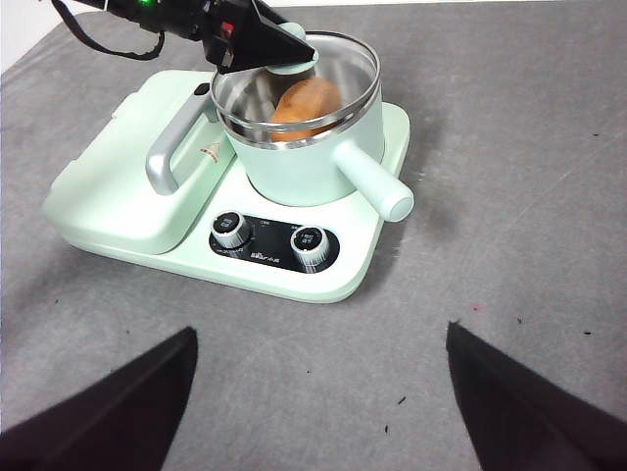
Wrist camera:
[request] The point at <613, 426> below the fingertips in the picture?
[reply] yes
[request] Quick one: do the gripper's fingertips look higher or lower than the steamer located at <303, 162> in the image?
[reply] lower
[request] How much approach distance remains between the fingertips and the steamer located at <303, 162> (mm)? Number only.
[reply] 279
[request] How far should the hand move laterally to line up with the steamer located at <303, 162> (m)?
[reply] left: 0.016
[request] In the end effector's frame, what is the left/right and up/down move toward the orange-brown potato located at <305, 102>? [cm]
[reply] left: 1.5, up: 3.8
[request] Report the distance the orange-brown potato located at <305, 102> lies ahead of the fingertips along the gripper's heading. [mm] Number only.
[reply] 319
